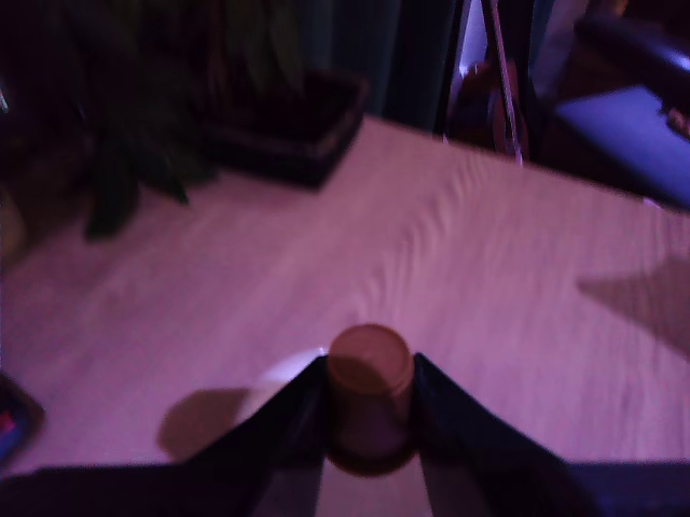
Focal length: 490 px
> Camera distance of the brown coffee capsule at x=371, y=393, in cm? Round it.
Estimated at 10 centimetres.
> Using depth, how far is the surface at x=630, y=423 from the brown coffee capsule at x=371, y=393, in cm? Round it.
I'd say 24 centimetres.
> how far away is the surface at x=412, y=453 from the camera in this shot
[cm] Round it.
Somewhere near 12 centimetres.
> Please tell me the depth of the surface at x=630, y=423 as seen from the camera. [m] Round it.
0.28 metres, roughly.
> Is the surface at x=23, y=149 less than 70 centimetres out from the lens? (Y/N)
Y
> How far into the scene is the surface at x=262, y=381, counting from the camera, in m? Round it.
I'd say 0.29 metres.
